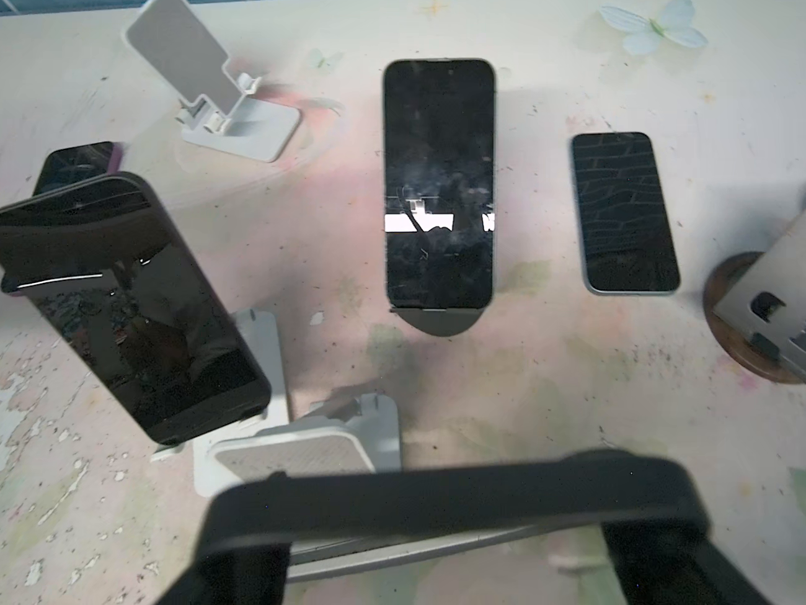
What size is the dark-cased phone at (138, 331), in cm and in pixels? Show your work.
True size ≈ 14.5 cm
Opposite edges: (52, 191), (201, 433)
Size in pixels = √((201 − 52)² + (433 − 191)²) = 284 px
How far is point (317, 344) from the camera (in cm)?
32.5
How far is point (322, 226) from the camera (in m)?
0.374
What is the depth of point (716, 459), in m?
0.273
